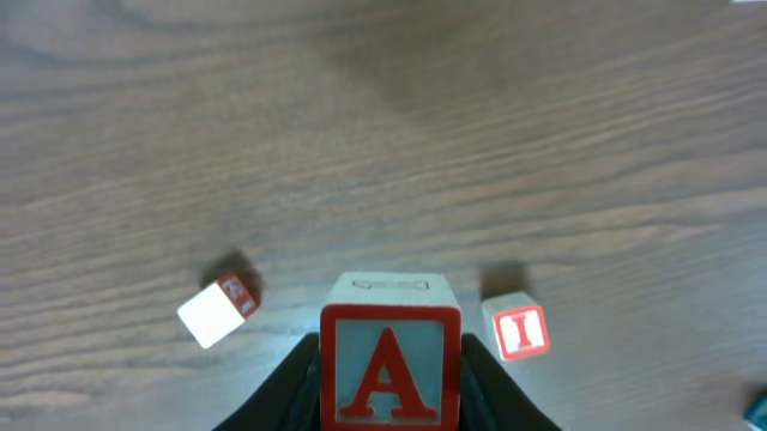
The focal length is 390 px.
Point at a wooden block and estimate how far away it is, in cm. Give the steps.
Pixel: (515, 321)
Endpoints: (509, 295), (523, 358)
Size in the image = sqrt((523 - 509)**2 + (358 - 295)**2) = 65 px
True size ~ 4.0 cm
Distance = focal length * true size / size in the image = 390 * 4.0 / 65 = 24.0 cm
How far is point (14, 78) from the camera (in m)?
0.259
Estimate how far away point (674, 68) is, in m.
0.257
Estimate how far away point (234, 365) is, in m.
0.269
